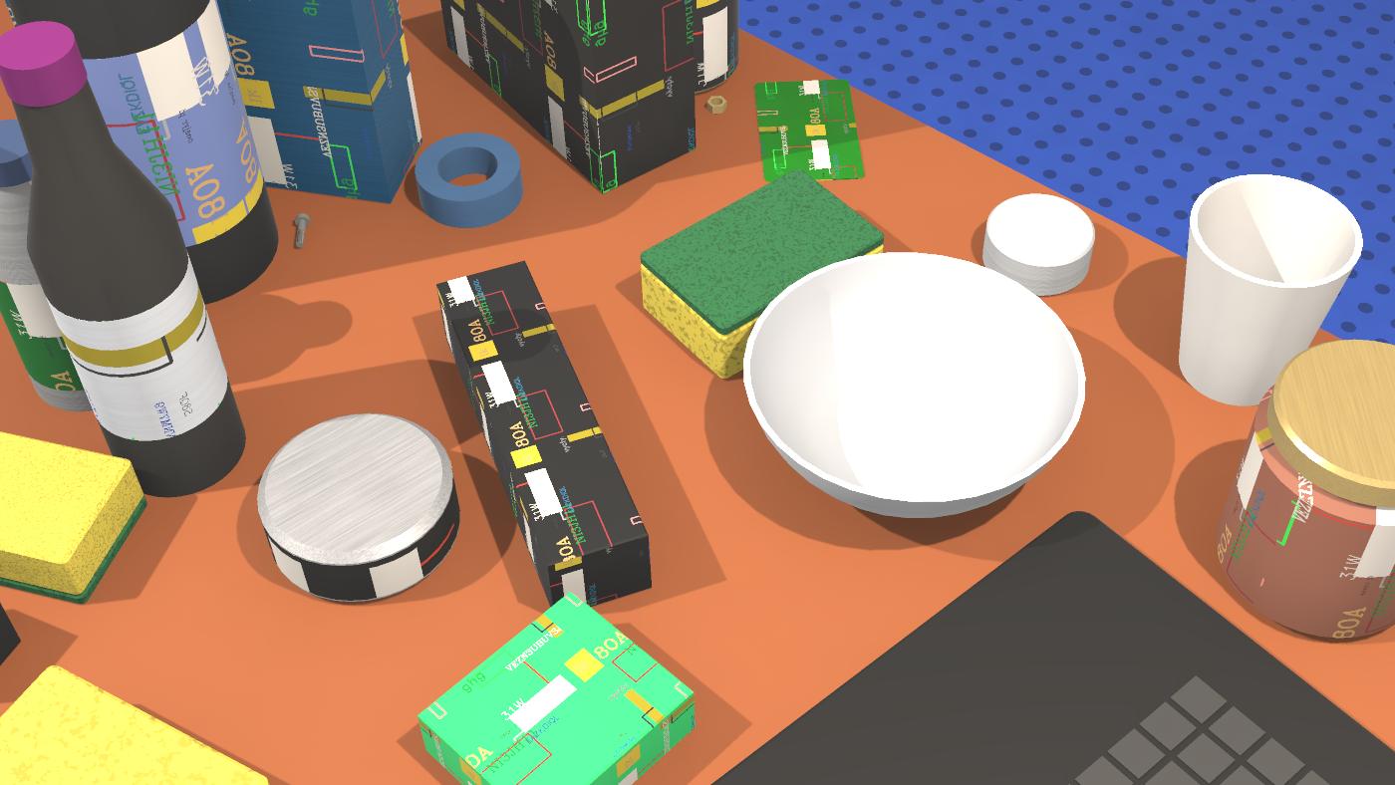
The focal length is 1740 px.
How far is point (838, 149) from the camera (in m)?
0.952
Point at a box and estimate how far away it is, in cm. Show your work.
Pixel: (544, 438)
Edges: (491, 456), (594, 416)
Apparent size = √((594 − 491)² + (456 − 416)²) = 110 px
Physical size ≈ 4.9 cm
Depth = focal length × physical size / apparent size = 1740 × 4.9 / 110 = 77.5 cm
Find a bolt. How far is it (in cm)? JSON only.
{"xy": [302, 225], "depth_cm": 91.2}
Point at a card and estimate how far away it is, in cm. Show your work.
Pixel: (808, 130)
Edges: (759, 134), (856, 127)
Apparent size = √((856 − 759)² + (134 − 127)²) = 97 px
Physical size ≈ 5.4 cm
Depth = focal length × physical size / apparent size = 1740 × 5.4 / 97 = 96.9 cm
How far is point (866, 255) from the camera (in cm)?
82.3
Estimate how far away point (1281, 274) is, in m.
0.824
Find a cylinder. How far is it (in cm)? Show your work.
Pixel: (1039, 243)
Edges: (985, 233), (1091, 254)
Apparent size = √((1091 − 985)² + (254 − 233)²) = 108 px
Physical size ≈ 5.3 cm
Depth = focal length × physical size / apparent size = 1740 × 5.3 / 108 = 85.4 cm
